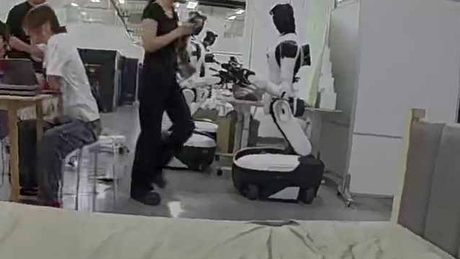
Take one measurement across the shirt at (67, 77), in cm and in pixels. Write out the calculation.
Physical size ≈ 54.7 cm
Edges: (52, 36), (84, 120)
Size in pixels = √((84 − 52)² + (120 − 36)²) = 90 px
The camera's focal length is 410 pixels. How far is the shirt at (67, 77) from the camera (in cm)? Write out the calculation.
Distance = focal length × physical size / size in pixels = 410 × 54.7 / 90 = 249.2 cm
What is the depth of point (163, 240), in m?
0.98
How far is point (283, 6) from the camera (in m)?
3.08
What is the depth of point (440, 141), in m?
0.99
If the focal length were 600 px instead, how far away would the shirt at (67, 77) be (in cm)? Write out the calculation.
Distance = focal length × physical size / size in pixels = 600 × 54.7 / 90 = 364.7 cm
